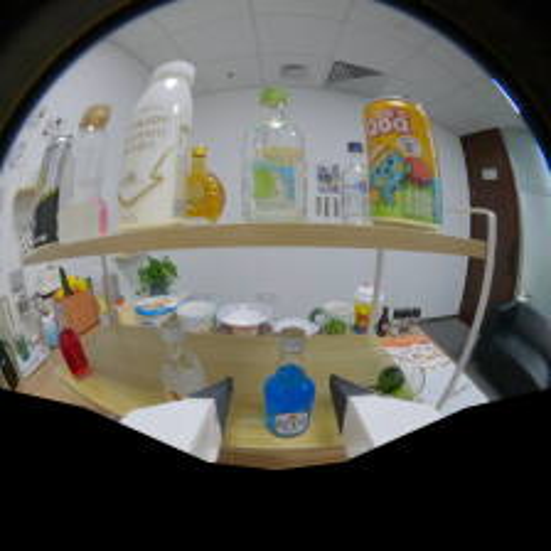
Q1. Now determine: the white bottle near (156, 146) or the blue-liquid bottle near (289, 397), which is farther from the camera?
A1. The blue-liquid bottle

Q2. Which has the lower depth value, the point at (207, 234) or the point at (394, 389)?
A2. The point at (207, 234)

Q3. Work out which of the point at (249, 291) and the point at (247, 367) is closer to the camera.
A3. The point at (247, 367)

